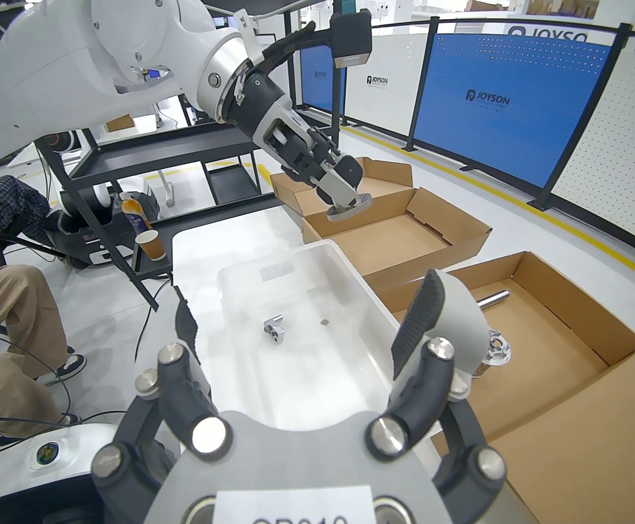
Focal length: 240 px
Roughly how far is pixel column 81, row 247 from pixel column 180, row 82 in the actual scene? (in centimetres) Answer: 149.4 cm
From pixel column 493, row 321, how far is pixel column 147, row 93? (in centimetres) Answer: 53.7 cm
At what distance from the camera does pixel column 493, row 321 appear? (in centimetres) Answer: 36.3 cm
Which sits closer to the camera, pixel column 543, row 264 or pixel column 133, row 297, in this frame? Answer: pixel column 543, row 264
